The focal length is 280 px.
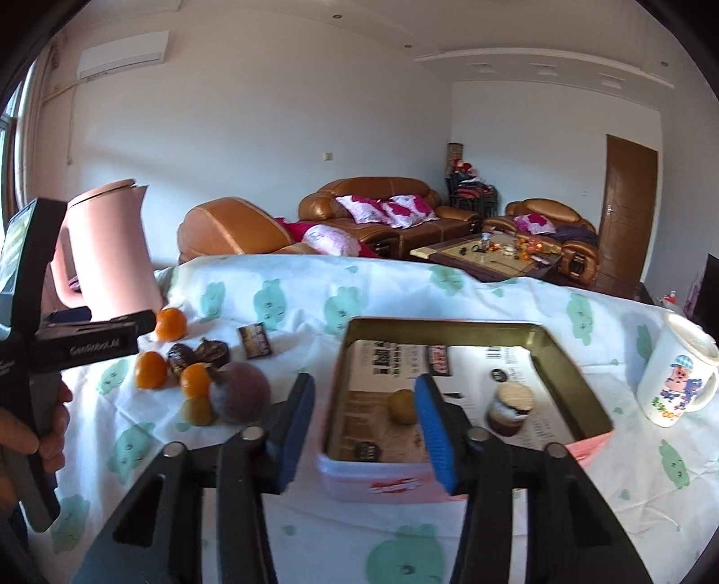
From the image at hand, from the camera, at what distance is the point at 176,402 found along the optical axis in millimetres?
199

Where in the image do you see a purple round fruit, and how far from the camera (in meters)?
[245, 395], 0.177 meters

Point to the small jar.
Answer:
(510, 407)

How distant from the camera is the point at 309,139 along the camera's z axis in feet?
7.688

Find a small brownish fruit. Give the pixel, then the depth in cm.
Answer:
(402, 407), 19.3 cm

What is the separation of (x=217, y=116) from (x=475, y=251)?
2325 mm

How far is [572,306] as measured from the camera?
25.8 centimetres

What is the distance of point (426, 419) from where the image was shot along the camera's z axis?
0.096 m

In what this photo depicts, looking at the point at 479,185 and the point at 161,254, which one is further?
the point at 479,185

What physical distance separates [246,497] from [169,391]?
8.95 inches

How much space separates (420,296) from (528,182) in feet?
14.069

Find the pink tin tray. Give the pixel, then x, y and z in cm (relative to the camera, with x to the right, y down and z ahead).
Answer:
(387, 483), at (1.3, 9.1, 12.4)

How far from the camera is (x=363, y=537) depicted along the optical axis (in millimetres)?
118

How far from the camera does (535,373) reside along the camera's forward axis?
236 millimetres

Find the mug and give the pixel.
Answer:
(674,373)

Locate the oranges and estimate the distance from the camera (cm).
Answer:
(152,369), 20.4 cm

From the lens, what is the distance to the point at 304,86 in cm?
203.6

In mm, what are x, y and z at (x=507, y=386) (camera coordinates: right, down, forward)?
(111, 59, 186)

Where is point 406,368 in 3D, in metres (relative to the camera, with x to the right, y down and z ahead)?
(0.041, 0.054, 0.250)

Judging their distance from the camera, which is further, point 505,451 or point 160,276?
point 160,276

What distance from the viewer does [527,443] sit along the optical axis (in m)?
0.167

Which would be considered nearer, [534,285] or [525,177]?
[534,285]
